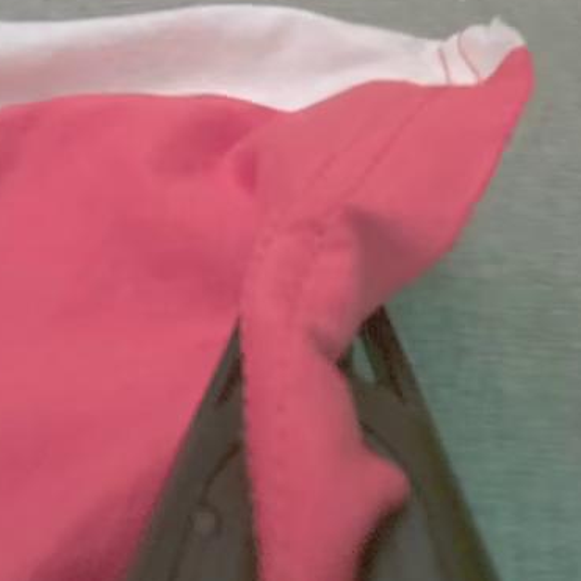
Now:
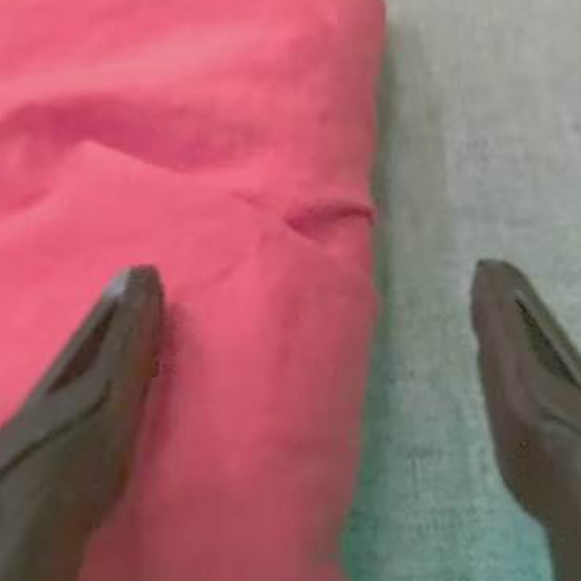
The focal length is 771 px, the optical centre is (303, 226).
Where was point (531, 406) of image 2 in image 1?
on the gripper
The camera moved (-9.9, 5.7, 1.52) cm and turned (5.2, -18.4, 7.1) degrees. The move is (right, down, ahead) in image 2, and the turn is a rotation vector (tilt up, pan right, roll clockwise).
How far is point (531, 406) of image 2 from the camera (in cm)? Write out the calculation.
Same point in image 1: it moves with the camera, so can't triangulate
Estimated depth ≈ 8.1 cm
